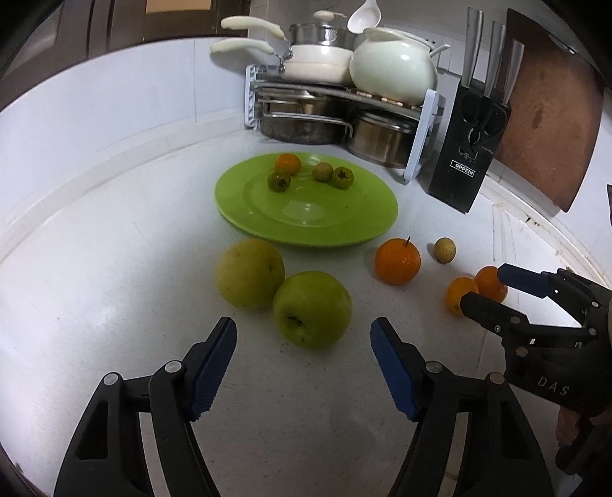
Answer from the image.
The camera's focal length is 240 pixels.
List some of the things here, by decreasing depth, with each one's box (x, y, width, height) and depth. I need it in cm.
1. stainless steel pot: [346, 110, 72, 58]; 36.8 cm
2. stainless steel pot: [256, 88, 96, 57]; 36.5 cm
3. white pot: [210, 38, 143, 48]; 33.1 cm
4. small green fruit: [312, 162, 22, 20]; 29.9 cm
5. small green fruit: [330, 167, 24, 23]; 29.0 cm
6. small green fruit: [267, 171, 24, 22]; 26.8 cm
7. metal dish rack: [244, 64, 202, 119]; 25.8 cm
8. green plate: [215, 153, 183, 94]; 25.6 cm
9. black knife block: [428, 80, 83, 133]; 22.2 cm
10. green apple: [215, 239, 70, 70]; 14.2 cm
11. green apple: [273, 271, 79, 77]; 12.7 cm

